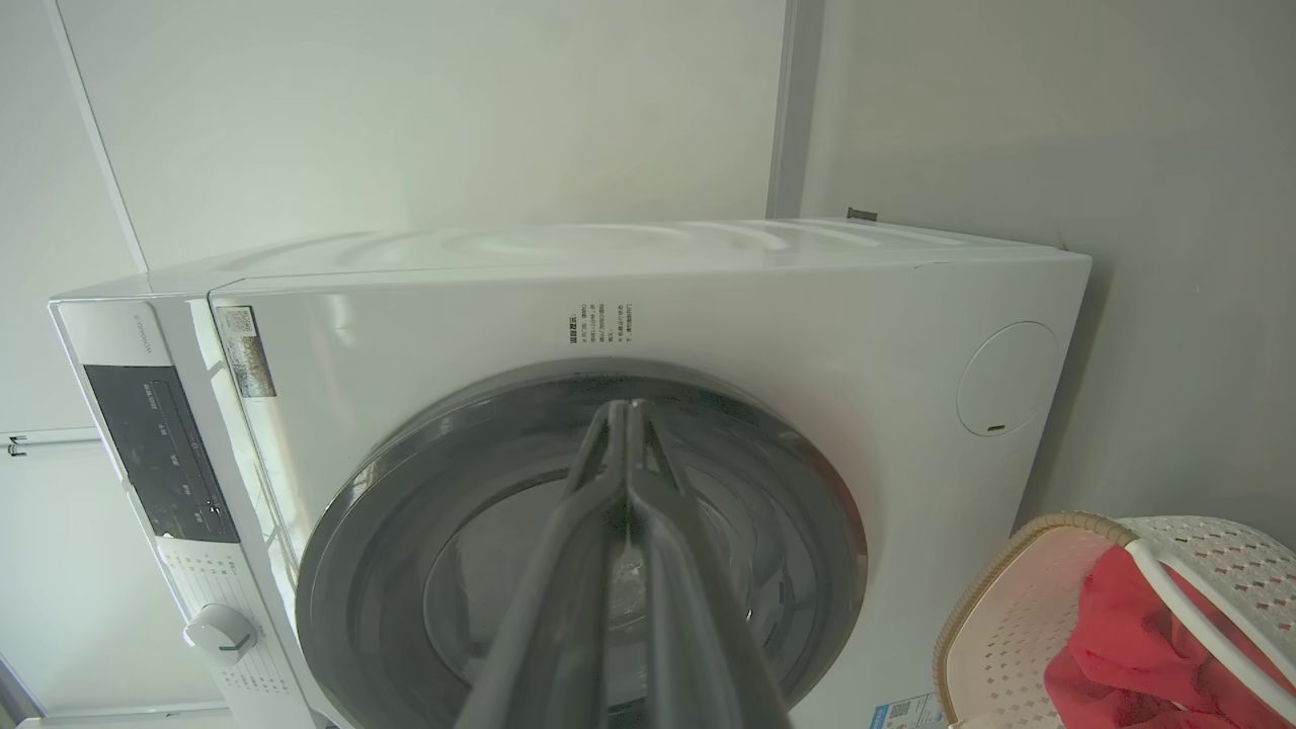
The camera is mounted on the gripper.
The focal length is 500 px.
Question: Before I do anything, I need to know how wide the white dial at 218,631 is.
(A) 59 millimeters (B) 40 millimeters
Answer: A

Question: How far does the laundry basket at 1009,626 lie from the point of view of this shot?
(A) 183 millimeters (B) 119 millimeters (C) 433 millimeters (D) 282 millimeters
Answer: C

